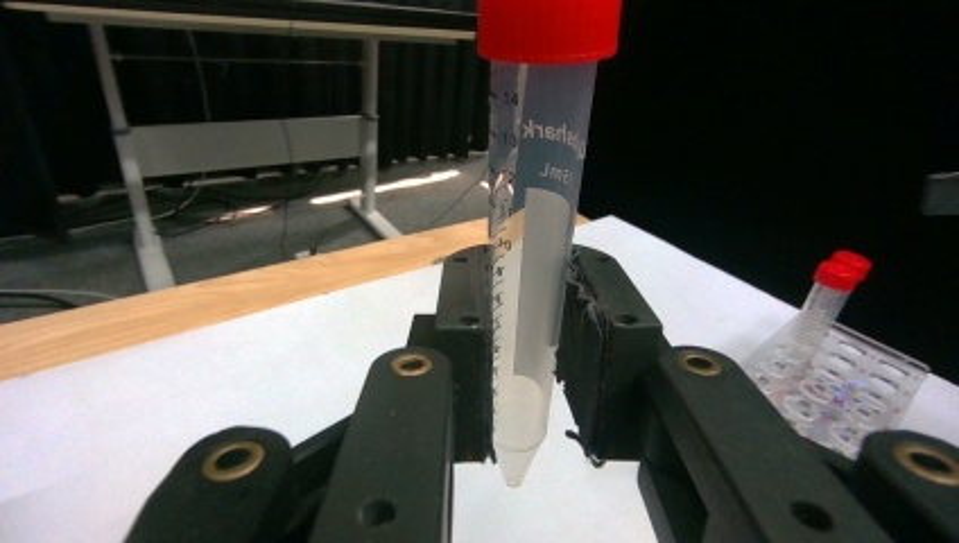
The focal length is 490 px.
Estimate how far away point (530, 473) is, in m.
0.293
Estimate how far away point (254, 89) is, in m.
1.779
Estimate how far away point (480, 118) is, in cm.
260.2
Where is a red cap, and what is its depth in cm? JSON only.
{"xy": [534, 30], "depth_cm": 6.2}
